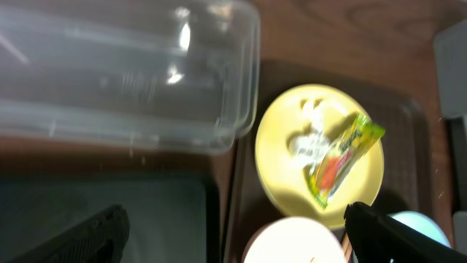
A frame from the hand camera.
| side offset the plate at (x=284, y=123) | 6.7 cm right |
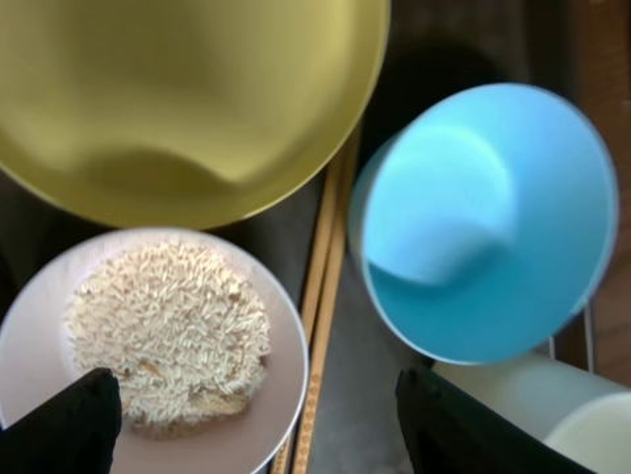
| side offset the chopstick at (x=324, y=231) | 3.4 cm right |
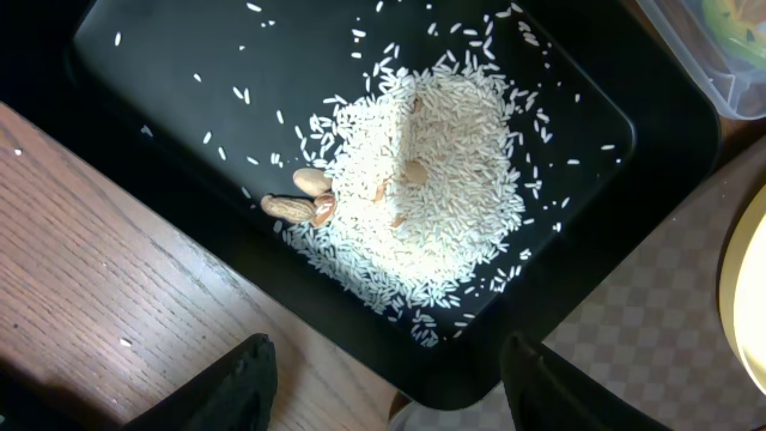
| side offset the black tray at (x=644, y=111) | 12.8 cm right |
